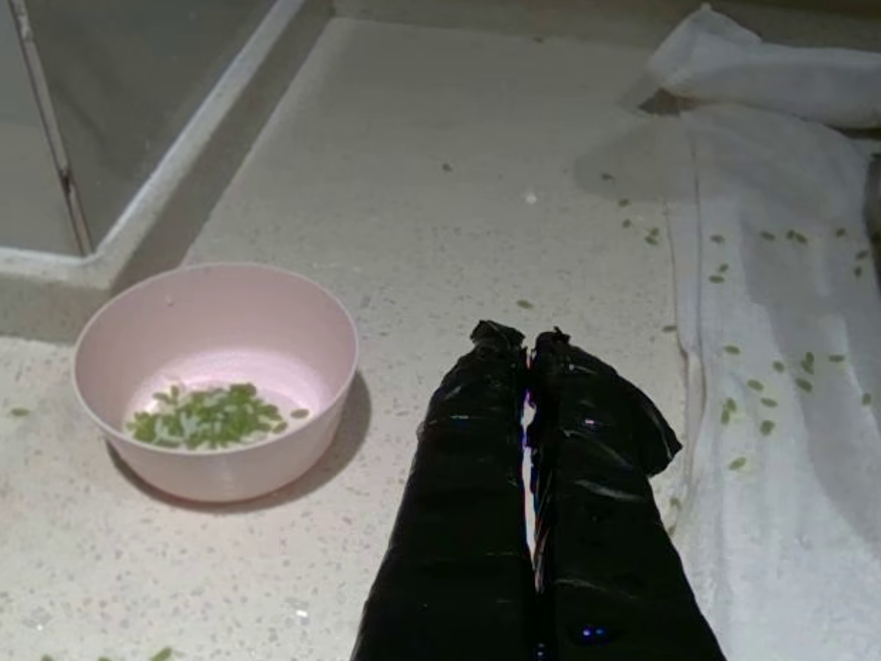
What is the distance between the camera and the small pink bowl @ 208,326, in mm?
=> 442 mm
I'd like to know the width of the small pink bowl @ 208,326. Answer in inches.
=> 4.7 in
